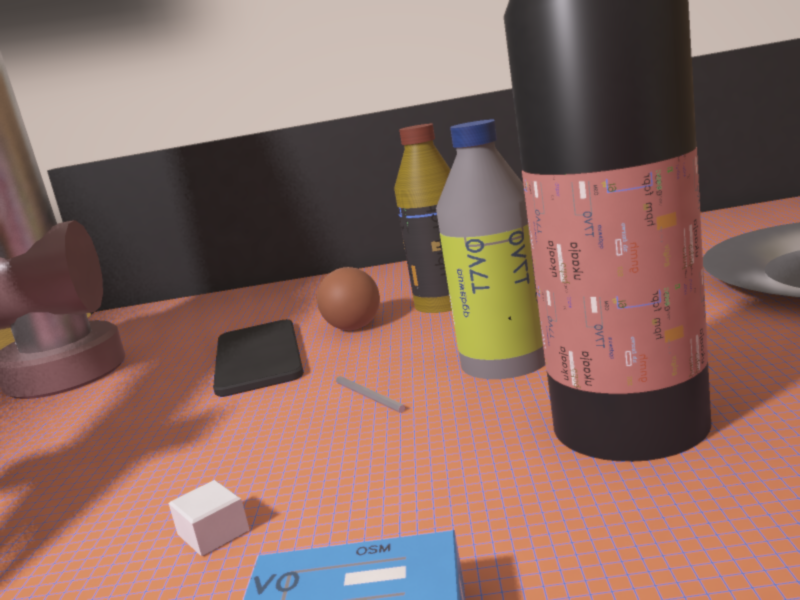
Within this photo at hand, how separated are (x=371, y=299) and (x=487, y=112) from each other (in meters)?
0.31

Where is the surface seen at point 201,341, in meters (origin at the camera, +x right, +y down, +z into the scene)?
(-0.192, 0.040, 0.730)

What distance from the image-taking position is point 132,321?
0.84 m

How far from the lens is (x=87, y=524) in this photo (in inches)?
17.08

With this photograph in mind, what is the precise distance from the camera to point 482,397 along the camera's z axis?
505 mm

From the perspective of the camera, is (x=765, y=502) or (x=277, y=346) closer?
(x=765, y=502)

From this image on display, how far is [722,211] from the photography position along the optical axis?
86.6 centimetres

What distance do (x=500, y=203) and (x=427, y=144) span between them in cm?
18.9

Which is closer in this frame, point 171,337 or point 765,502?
point 765,502

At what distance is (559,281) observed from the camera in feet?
1.27

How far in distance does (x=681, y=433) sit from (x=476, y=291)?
168mm

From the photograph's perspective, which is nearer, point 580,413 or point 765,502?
point 765,502

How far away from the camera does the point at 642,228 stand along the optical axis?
361 millimetres

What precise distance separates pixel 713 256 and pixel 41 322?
0.59m

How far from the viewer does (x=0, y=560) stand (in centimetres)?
41.3

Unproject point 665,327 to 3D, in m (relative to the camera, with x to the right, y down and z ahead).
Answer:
(0.133, 0.014, 0.377)

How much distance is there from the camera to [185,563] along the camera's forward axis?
14.97 inches

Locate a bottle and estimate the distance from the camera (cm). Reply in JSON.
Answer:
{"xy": [489, 259], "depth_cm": 50.2}
